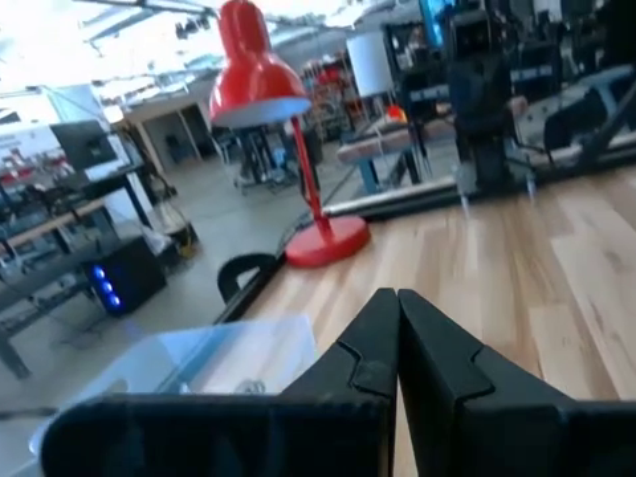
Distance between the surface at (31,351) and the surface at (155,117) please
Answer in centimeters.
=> 307.8 cm
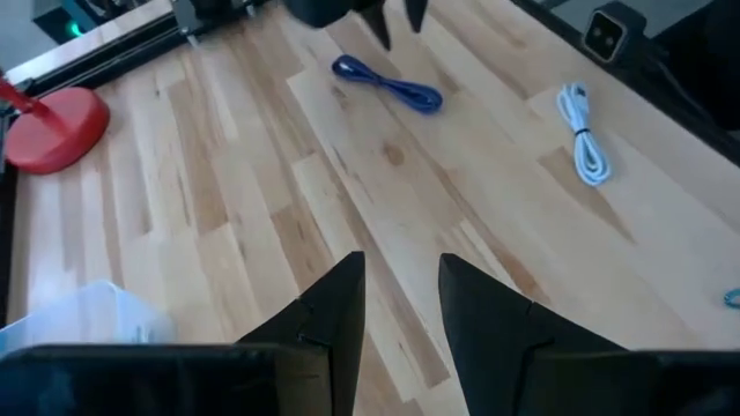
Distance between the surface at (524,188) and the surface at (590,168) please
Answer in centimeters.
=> 6.4 cm
